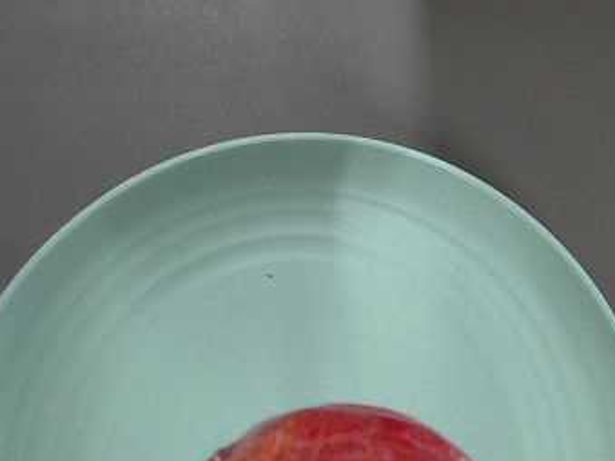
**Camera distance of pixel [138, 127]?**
298 millimetres

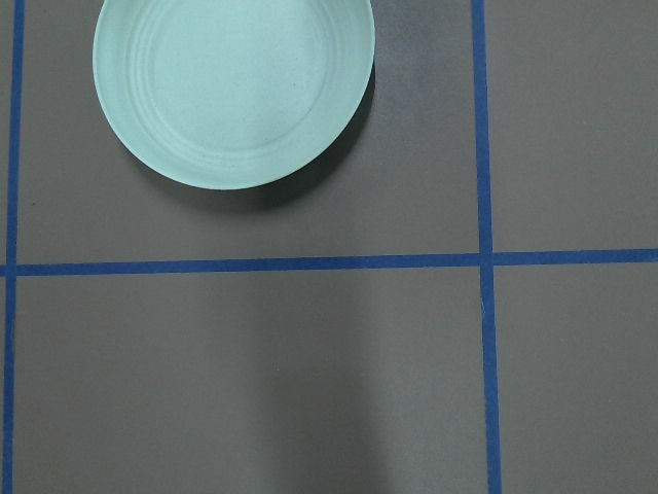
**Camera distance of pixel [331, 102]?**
381 millimetres

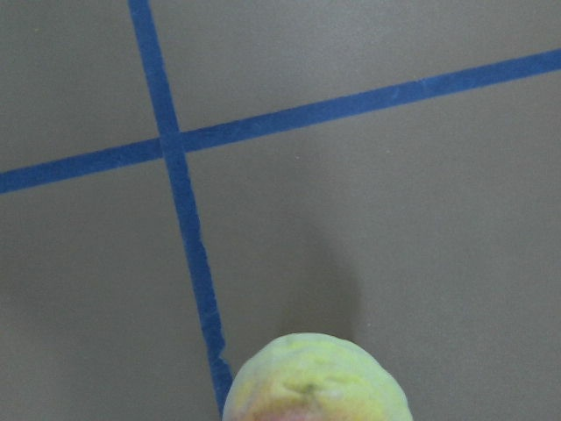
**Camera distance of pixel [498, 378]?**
196 millimetres

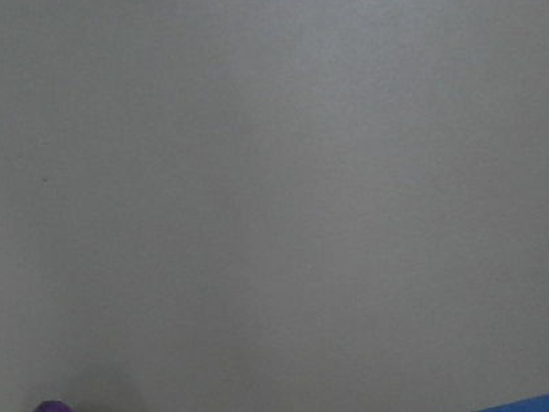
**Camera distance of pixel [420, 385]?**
322 millimetres

